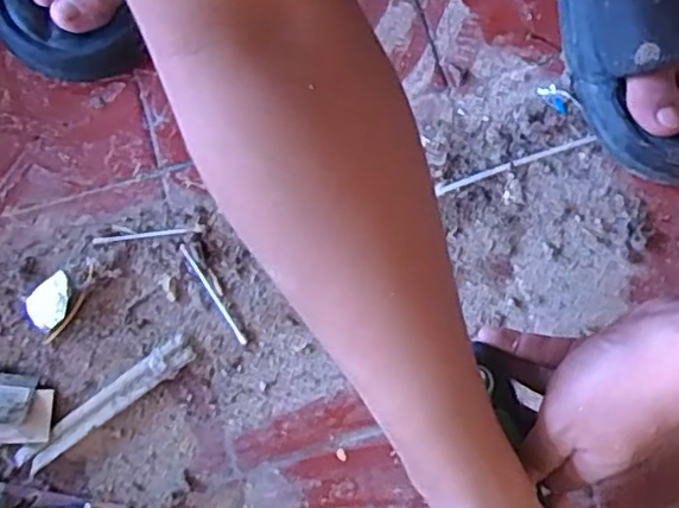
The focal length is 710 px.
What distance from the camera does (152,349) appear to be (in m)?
0.443

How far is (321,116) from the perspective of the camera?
0.873 feet

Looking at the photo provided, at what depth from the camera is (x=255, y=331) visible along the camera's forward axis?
1.471ft

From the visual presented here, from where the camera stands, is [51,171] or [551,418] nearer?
[551,418]

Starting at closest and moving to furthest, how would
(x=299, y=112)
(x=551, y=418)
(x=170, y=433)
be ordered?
(x=299, y=112), (x=551, y=418), (x=170, y=433)

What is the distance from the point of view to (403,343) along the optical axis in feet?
0.968

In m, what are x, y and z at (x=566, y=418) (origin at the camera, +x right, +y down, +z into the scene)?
(0.102, 0.073, 0.319)

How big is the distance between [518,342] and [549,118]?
0.537ft

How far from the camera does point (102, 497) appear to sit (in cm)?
42.8

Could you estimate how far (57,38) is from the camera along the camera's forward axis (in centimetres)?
45.8

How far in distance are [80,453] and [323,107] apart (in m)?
0.283

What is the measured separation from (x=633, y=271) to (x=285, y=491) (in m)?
0.255

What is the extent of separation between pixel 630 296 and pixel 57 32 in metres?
0.404

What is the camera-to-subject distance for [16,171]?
0.472 meters

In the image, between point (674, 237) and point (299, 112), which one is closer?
point (299, 112)

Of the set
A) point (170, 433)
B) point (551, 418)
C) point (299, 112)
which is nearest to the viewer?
point (299, 112)

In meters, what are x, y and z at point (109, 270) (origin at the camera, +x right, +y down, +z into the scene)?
(-0.146, 0.010, 0.455)

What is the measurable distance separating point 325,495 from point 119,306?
173 mm

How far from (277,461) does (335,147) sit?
234 millimetres

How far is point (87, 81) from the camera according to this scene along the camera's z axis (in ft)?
1.572

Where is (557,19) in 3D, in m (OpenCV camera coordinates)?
(0.150, -0.161, 0.481)

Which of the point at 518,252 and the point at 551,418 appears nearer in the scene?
the point at 551,418

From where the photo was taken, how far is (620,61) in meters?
0.427
